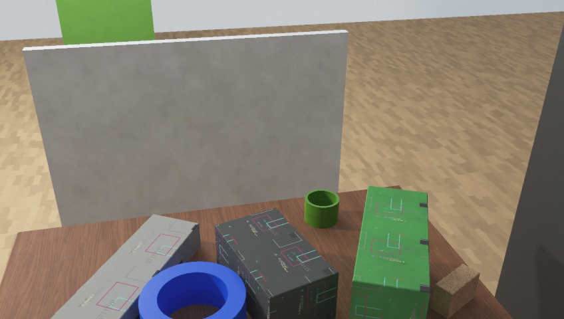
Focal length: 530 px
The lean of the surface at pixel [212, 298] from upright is 0 deg.
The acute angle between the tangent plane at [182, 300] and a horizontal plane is 90 deg.
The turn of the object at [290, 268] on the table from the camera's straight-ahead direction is 29 deg.
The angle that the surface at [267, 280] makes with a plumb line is 90 deg.
